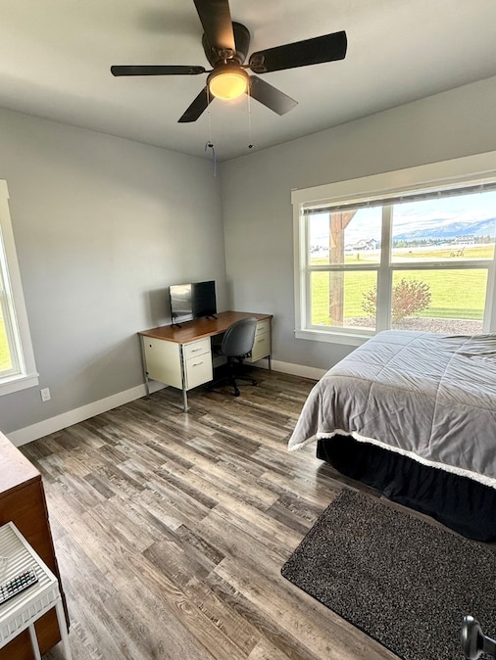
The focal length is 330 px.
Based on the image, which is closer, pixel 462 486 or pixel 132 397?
pixel 462 486

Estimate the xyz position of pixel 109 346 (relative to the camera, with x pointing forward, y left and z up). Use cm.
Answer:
(321, 141, -16)

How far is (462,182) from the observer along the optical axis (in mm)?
2806

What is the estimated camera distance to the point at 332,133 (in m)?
3.26

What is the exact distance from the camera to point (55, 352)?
2805 mm

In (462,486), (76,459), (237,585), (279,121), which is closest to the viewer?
(237,585)

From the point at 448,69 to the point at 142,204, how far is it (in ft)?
9.05

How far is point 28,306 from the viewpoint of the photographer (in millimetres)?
2602

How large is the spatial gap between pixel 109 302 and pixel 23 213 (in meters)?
1.03

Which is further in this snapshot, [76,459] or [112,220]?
[112,220]

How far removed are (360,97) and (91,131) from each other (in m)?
2.34

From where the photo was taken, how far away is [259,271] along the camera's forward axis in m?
4.15

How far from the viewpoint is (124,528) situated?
6.07 ft

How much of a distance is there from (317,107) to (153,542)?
11.0ft

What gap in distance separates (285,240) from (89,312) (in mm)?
2280

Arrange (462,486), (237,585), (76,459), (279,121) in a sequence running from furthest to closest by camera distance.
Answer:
(279,121), (76,459), (462,486), (237,585)

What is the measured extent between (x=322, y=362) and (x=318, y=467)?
1621 mm

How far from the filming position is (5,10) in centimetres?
143

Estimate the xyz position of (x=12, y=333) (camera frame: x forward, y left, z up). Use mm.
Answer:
(2567, 1956, -26)

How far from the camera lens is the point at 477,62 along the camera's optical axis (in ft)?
7.47

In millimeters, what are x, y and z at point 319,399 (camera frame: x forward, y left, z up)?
(2188, -457, -451)

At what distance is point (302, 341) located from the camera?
13.0 feet

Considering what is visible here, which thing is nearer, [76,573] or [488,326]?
[76,573]
